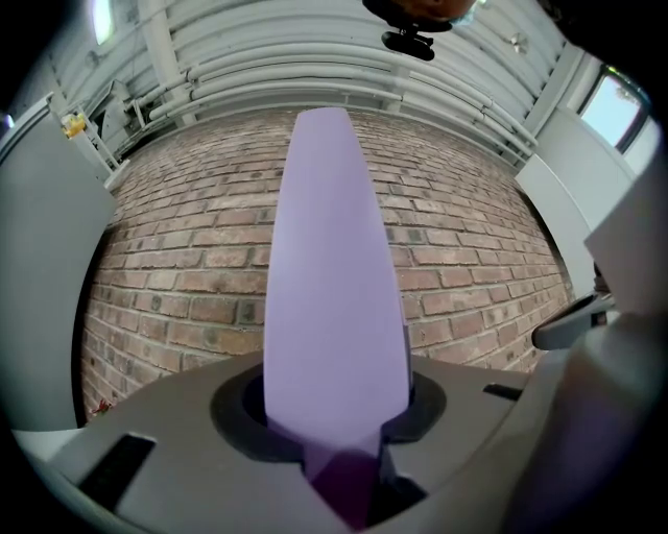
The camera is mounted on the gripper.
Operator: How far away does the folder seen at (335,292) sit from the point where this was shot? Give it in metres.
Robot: Around 0.074 m.
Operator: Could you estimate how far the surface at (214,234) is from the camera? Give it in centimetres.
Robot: That's 33.6 cm.
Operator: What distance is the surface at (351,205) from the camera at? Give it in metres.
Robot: Roughly 0.093 m.
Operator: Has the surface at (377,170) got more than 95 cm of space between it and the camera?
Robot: no
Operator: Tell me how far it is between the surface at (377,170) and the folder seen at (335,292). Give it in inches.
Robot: About 22.2 in apart.
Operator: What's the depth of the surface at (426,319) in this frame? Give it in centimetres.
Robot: Somewhere near 29.3 cm.
